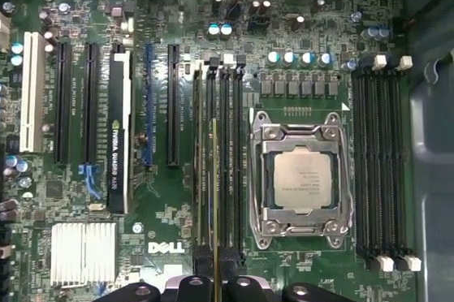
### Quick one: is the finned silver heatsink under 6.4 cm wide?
Yes

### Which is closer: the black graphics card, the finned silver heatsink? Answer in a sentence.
It looks like the black graphics card is nearer.

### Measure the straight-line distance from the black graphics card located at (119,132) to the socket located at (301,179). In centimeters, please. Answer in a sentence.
The distance is about 14.0 cm.

